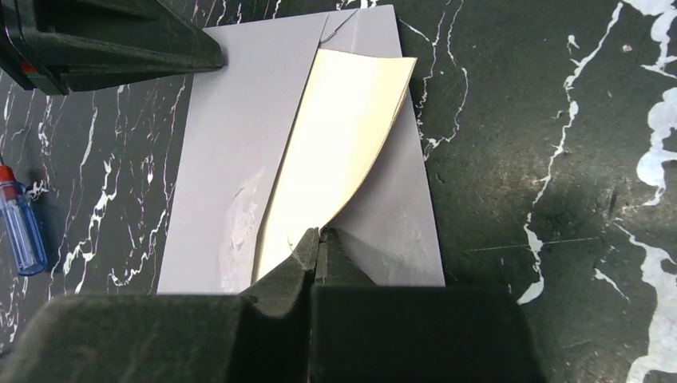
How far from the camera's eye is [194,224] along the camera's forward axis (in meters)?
0.204

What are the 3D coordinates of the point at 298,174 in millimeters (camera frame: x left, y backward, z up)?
(19, -164, 10)

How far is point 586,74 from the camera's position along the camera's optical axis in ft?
0.362

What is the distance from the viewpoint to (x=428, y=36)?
0.137 m

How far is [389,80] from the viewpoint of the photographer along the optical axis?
0.140 metres

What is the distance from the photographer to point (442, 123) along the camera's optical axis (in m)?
0.133

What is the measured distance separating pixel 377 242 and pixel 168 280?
0.143 m

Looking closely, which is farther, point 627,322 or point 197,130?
point 197,130

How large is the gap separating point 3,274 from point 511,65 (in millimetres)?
487

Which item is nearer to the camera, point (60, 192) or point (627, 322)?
point (627, 322)

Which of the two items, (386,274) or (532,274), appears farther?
(386,274)

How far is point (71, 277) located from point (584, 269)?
0.344 meters

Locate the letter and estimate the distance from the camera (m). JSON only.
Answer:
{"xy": [343, 144], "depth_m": 0.150}

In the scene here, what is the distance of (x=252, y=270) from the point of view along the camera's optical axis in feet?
0.600

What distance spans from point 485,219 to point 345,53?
3.64 inches

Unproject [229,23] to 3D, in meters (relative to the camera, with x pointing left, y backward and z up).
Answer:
(0.063, -0.198, 0.099)

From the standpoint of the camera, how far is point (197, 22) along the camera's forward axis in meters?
0.212

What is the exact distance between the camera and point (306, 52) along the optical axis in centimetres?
16.6
